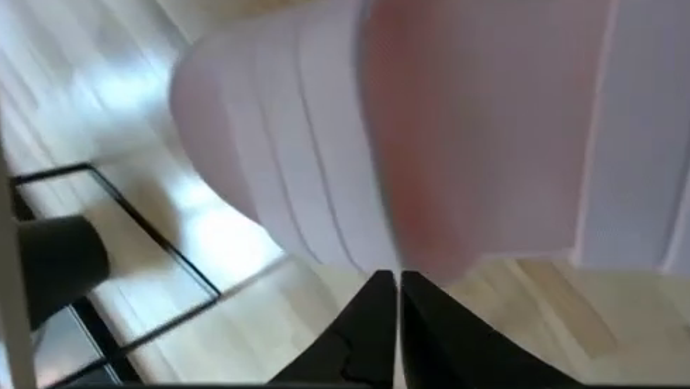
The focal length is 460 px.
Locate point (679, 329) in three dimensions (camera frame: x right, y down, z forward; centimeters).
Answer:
(13.6, 5.5, 17.7)

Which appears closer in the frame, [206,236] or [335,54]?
[335,54]

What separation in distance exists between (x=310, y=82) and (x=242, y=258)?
225mm

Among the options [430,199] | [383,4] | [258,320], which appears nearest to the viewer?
[383,4]

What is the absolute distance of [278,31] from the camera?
0.154m

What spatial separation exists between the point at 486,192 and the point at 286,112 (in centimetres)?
7.4

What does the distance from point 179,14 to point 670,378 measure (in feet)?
1.120

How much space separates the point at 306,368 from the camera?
2.41 inches

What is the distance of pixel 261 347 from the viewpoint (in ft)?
1.186

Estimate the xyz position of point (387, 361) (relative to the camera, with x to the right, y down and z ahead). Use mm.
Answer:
(6, 24, 63)

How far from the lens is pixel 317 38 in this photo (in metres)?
0.139

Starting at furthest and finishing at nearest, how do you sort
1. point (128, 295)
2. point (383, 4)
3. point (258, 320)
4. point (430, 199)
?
point (128, 295) > point (258, 320) > point (430, 199) > point (383, 4)

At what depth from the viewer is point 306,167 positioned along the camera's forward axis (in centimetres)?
15.8

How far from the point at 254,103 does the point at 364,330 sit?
0.112m

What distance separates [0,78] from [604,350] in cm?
63.6

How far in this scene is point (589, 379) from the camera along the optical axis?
20.6cm

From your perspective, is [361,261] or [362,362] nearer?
[362,362]

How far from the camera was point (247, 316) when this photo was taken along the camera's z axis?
0.362 meters

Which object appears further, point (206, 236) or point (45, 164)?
point (45, 164)

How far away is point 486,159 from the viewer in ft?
0.502

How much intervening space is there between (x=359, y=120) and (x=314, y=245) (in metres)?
0.057

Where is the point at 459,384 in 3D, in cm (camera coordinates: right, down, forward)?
(1.6, 2.6, 6.0)

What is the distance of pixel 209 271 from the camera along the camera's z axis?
0.376m
